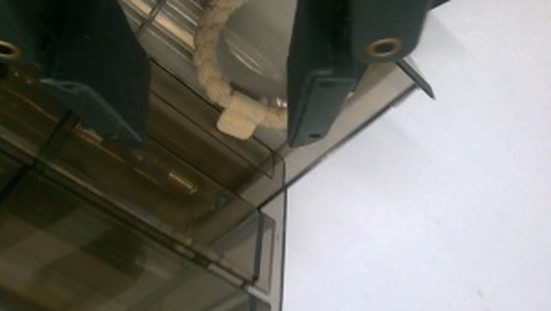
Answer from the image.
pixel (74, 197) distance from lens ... 0.095 m
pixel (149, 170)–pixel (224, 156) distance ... 0.054 m
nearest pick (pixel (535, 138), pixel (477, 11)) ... pixel (477, 11)
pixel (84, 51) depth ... 0.067 m
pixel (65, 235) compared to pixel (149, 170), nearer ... pixel (65, 235)
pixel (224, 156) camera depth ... 0.170 m
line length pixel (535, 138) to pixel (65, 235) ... 0.171 m
